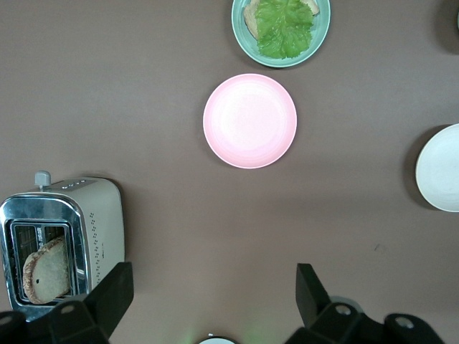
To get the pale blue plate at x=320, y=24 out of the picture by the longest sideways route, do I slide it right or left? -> left
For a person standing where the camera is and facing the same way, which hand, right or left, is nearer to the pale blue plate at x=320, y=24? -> right
